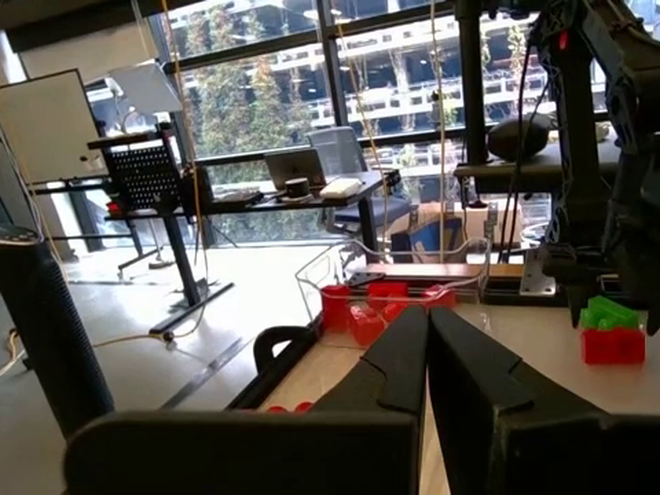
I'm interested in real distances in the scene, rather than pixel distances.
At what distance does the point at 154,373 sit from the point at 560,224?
226.6 centimetres

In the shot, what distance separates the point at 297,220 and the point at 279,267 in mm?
394

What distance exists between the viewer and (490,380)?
0.215 feet

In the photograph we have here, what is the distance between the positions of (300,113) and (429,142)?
1023 mm

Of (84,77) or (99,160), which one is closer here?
(99,160)

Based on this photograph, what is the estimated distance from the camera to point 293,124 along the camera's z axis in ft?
11.519

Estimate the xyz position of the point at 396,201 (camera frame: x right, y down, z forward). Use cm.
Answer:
(44.6, -30.4, 292.1)

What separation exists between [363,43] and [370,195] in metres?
1.448

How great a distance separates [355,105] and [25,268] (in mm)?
2617

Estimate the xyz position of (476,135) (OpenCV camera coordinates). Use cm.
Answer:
(34.1, -26.0, 100.6)

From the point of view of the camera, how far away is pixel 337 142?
9.011 ft

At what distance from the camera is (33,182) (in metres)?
3.859

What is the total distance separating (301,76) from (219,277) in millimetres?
1668

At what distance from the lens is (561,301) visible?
0.610m

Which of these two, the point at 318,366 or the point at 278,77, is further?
the point at 278,77

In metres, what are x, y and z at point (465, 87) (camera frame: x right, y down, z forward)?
(0.311, -0.368, 0.996)

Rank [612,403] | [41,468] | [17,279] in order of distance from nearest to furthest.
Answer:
[612,403] → [17,279] → [41,468]

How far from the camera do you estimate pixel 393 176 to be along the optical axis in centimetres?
261.1

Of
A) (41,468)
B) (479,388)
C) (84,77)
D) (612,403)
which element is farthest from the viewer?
(84,77)

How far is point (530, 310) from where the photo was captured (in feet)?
2.022

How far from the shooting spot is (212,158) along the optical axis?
3.739 metres

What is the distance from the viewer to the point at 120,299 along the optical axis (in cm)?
354.3

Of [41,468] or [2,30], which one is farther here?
[2,30]
